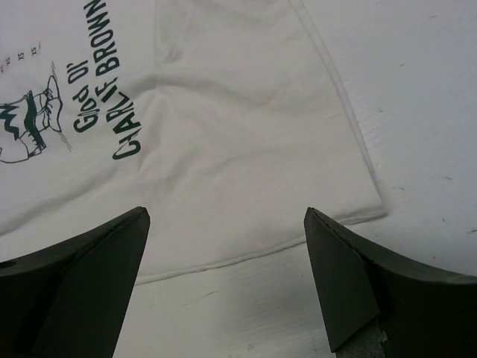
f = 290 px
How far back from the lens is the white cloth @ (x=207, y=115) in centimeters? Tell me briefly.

25.9 cm or so.

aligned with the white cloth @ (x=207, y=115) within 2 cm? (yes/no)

no

